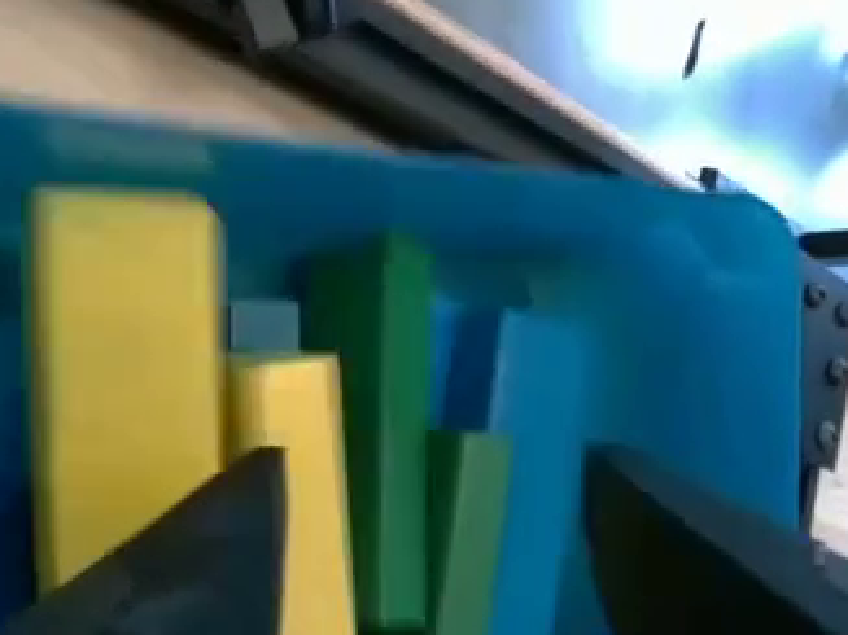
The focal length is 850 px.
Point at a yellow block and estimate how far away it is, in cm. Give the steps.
Location: (125, 244)
Opposite edges: (31, 390), (218, 386)
Span in the image = sqrt((218 - 31)**2 + (390 - 386)**2) = 187 px
True span ~ 2.6 cm
Depth = focal length * true span / span in the image = 850 * 2.6 / 187 = 11.8 cm
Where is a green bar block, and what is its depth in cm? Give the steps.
Location: (366, 304)
Opposite edges: (368, 244), (368, 625)
Span in the image = 625 - 244 = 381 px
True span ~ 6.9 cm
Depth = focal length * true span / span in the image = 850 * 6.9 / 381 = 15.4 cm
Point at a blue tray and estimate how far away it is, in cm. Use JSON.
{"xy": [608, 250], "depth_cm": 19.5}
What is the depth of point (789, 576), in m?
0.071
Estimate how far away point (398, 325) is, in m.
0.156
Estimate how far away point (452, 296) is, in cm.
18.6
